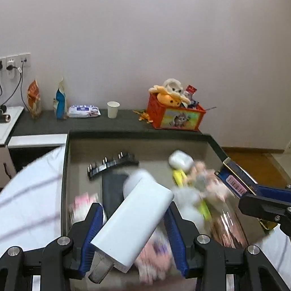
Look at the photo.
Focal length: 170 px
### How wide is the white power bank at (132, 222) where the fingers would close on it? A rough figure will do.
2 cm

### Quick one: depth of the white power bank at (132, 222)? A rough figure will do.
8 cm

